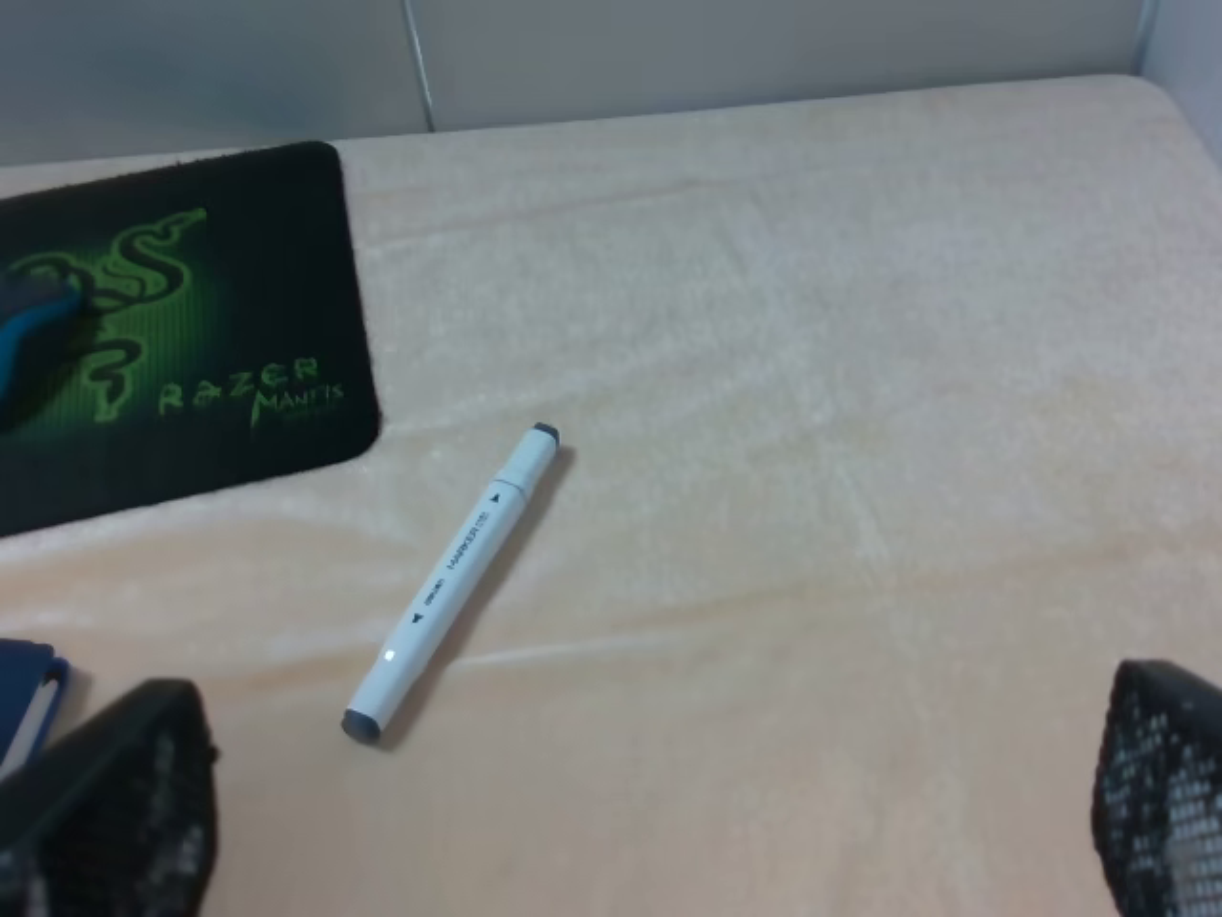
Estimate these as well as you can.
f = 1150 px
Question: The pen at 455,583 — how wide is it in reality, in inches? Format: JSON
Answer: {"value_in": 0.7}

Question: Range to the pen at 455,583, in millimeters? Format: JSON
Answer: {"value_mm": 425}

